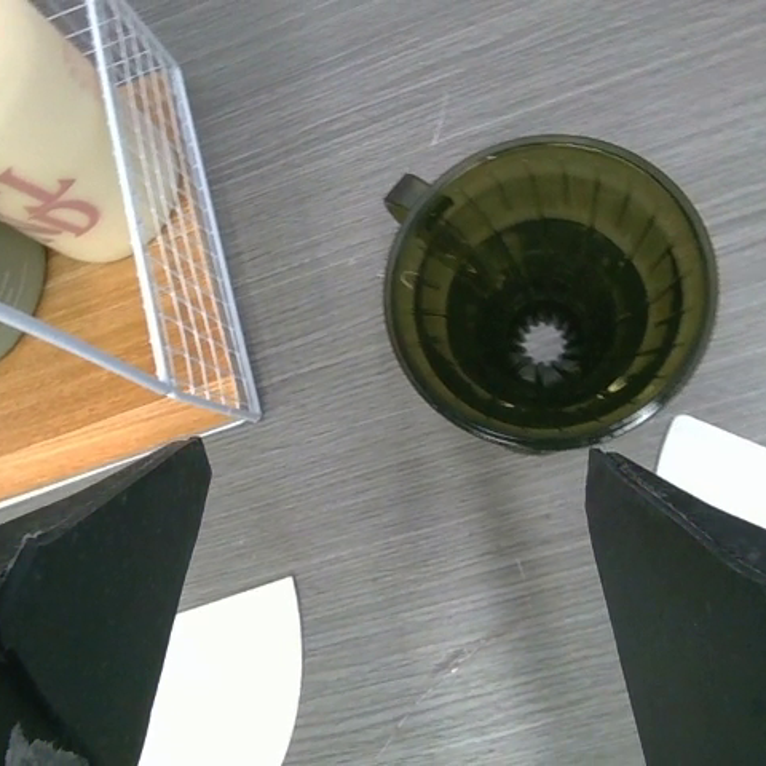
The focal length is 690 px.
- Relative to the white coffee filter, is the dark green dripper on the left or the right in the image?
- right
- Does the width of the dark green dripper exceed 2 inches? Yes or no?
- yes
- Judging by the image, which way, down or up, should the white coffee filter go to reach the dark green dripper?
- up
